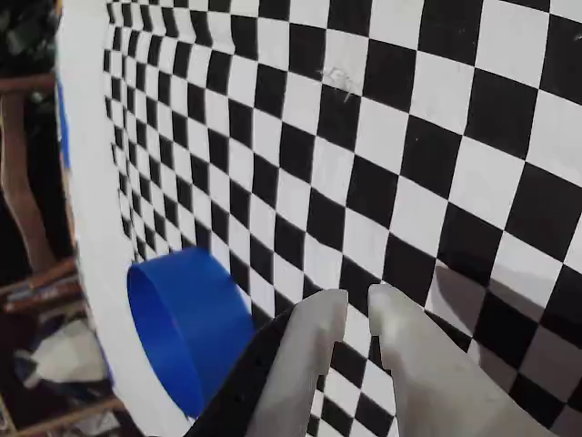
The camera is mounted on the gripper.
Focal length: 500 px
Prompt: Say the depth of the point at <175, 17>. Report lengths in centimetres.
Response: 24.0 cm

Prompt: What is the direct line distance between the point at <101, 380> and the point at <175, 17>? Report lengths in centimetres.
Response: 136.8 cm

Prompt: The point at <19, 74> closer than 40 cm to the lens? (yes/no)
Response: no

